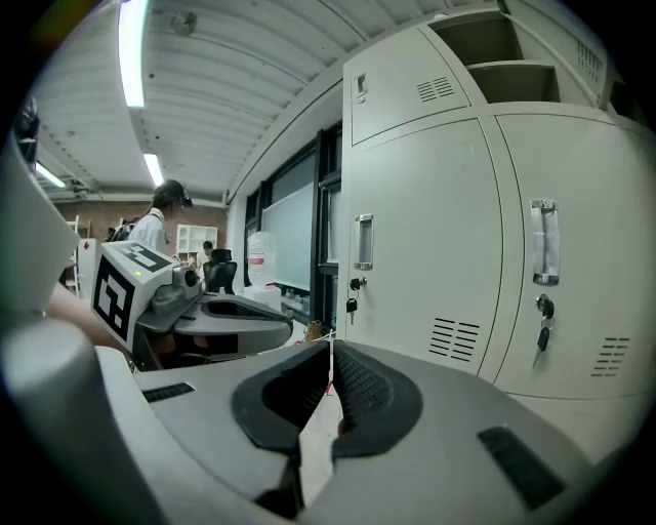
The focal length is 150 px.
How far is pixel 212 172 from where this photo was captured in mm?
2579

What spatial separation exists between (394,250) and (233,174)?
12.907ft

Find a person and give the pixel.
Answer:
(159,219)

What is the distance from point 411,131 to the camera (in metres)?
0.217

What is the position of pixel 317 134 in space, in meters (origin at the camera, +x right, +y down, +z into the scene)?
(-0.165, -1.513, 1.506)

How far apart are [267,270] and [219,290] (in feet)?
4.181

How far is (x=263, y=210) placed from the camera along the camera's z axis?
2.706 m

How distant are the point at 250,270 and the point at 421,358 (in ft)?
4.930

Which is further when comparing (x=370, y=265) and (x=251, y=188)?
(x=251, y=188)

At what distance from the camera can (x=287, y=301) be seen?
7.348ft

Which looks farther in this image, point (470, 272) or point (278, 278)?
point (278, 278)

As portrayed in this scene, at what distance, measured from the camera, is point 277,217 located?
230.9 cm

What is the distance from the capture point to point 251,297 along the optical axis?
4.335 ft

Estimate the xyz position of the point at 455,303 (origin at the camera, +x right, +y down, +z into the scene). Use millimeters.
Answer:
(179, 56, 185)

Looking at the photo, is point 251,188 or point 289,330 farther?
point 251,188

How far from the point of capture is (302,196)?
5.963ft

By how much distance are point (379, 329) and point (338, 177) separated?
134.1 cm

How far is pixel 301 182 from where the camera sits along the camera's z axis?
1957 mm
